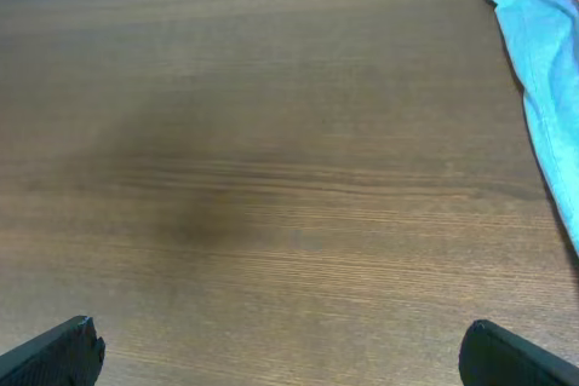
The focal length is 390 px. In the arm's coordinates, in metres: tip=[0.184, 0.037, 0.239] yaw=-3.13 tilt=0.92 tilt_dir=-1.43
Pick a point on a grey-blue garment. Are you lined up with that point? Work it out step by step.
Grey-blue garment: at (568, 160)
Spot straight below the gripper: (334, 381)
Error right in the image: about 0.223 m
Error up in the image: about 0.179 m
Image right, in the arm's axes = (cos(yaw), sin(yaw)) = (cos(-3.13), sin(-3.13)) = (-1.000, -0.012)
Image up, in the arm's axes = (-sin(yaw), cos(yaw)) = (0.012, -1.000)
Move = error right * image right + error up * image up = 0.223 * (-1.000, -0.012) + 0.179 * (0.012, -1.000) = (-0.221, -0.182) m
Target = tip + move = (0.184, 0.037) + (-0.221, -0.182) = (-0.037, -0.145) m
Length of the move = sqrt((-0.221)^2 + (-0.182)^2) = 0.286 m
Lined up (within 0.02 m)? 0.286 >= 0.02, so no
